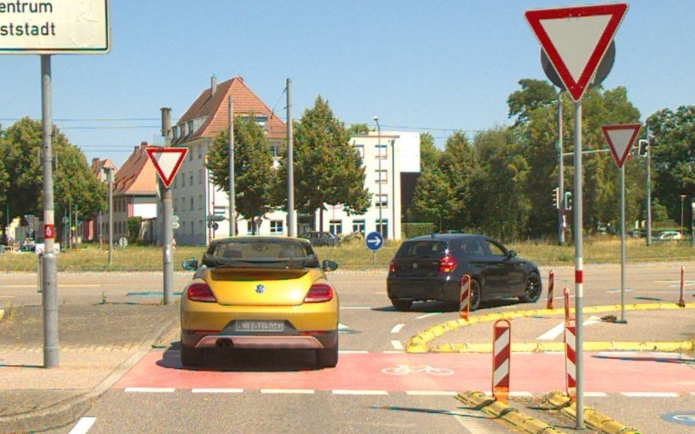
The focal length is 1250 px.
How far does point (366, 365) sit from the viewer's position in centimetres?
1446

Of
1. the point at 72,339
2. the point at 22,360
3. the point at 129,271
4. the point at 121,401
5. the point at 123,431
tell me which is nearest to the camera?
the point at 123,431

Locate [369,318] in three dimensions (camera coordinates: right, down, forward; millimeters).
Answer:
(400, 1722, 22397)

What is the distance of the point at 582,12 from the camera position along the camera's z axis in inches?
397

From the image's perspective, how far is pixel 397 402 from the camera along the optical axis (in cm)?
1138

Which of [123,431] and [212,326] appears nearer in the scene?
[123,431]

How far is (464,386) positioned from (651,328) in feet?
26.4

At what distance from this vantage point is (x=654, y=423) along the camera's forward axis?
10.3m

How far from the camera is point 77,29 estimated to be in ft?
45.6

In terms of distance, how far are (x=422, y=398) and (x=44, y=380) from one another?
3.98 meters

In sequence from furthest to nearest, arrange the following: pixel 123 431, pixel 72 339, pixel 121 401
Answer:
pixel 72 339
pixel 121 401
pixel 123 431

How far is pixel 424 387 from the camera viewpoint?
1257 centimetres

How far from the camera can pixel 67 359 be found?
14.9 meters

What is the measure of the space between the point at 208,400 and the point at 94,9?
483 cm

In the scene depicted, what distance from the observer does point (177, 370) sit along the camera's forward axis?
1369cm

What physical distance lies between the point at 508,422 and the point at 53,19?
269 inches

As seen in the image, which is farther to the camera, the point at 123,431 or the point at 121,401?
the point at 121,401

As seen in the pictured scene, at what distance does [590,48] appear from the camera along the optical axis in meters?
10.1

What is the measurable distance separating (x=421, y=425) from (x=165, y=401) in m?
2.53

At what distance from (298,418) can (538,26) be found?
11.9 ft

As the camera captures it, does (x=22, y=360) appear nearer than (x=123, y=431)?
No

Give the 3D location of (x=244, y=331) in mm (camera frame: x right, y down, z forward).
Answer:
(-1107, 1164, 13359)

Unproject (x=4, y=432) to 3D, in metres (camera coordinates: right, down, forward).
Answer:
(-2.52, 1.51, 9.11)
